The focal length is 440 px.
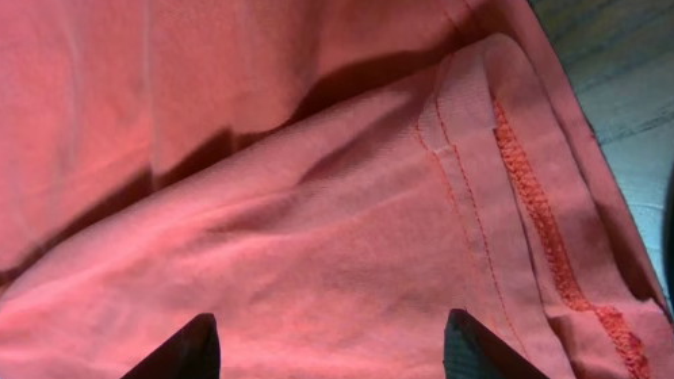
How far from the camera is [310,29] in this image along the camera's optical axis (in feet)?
0.44

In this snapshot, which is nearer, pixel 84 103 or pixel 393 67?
pixel 393 67

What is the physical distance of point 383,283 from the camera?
0.576 feet

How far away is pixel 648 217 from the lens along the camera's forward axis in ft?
0.42

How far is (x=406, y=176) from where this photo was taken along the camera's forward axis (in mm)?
147

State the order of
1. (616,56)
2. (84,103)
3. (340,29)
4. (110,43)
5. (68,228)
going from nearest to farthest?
(616,56) → (340,29) → (110,43) → (84,103) → (68,228)

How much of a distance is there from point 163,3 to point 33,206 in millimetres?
164

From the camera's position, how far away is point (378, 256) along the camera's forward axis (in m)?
0.17

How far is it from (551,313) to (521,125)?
0.07m

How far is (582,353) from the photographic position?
0.15m

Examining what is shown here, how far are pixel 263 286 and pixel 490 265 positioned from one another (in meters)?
0.10

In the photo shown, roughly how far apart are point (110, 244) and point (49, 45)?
10.1 centimetres

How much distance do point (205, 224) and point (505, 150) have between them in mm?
129

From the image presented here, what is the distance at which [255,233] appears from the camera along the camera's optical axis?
0.19 m

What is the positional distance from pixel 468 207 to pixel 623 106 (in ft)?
0.17

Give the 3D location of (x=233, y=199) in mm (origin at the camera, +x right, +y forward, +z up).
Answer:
(-42, 179, -4)

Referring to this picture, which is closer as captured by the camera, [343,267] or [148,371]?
[148,371]

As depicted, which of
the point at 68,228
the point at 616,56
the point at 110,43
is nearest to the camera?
the point at 616,56

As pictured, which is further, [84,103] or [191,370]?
[84,103]

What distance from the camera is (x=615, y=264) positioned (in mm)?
136

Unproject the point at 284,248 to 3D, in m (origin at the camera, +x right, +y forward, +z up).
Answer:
(-0.022, 0.186, -0.025)

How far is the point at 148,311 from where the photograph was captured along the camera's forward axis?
254mm

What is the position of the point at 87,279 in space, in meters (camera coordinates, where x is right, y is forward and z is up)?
(-0.150, 0.259, -0.054)
